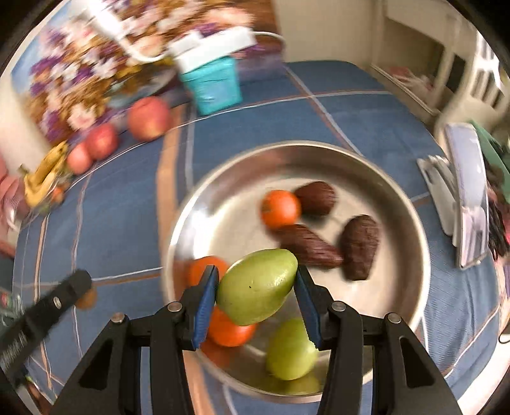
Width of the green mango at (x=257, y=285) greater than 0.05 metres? No.
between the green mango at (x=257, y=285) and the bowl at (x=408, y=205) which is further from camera The bowl.
